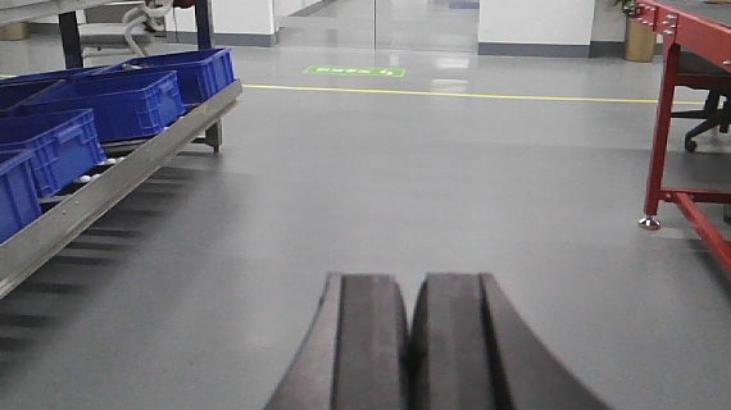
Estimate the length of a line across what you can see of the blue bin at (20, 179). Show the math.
Real size ≈ 17.5 cm
Edge pixels: (20, 151), (20, 229)
Apparent size = 229 − 151 = 78 px
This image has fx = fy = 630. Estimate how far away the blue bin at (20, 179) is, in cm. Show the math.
Depth = focal length × real size ÷ apparent size = 630 × 17.5 ÷ 78 = 141.3 cm
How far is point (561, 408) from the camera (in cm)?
7.9
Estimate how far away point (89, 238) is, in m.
2.170
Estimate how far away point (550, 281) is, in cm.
191.7
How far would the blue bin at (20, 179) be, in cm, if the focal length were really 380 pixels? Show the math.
Depth = focal length × real size ÷ apparent size = 380 × 17.5 ÷ 78 = 85.3 cm
